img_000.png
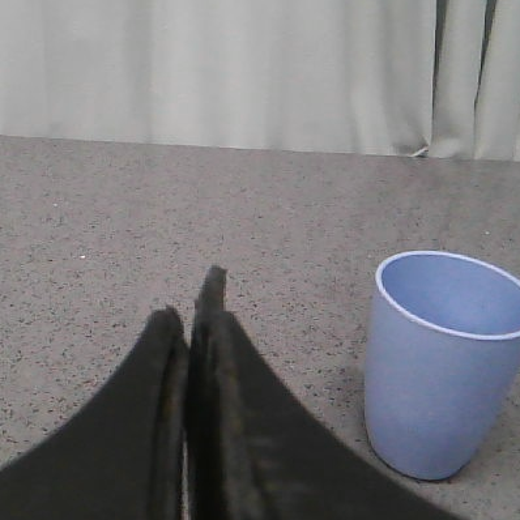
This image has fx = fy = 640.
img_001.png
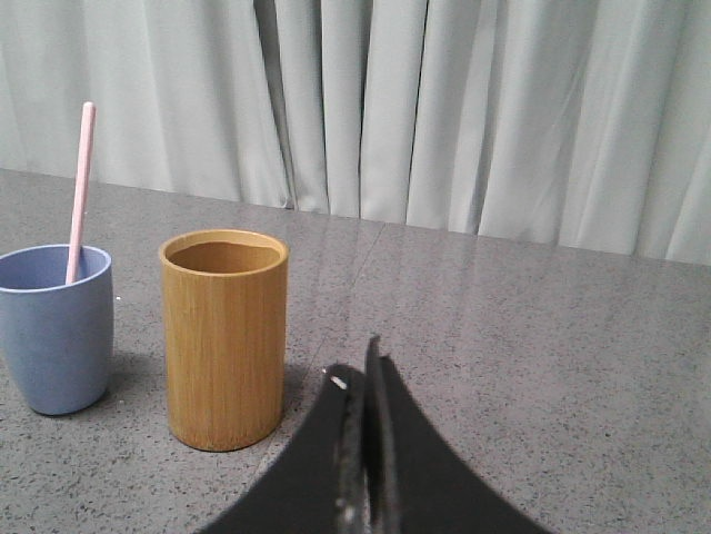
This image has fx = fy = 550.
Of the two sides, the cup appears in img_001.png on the left.
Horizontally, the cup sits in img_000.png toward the right.
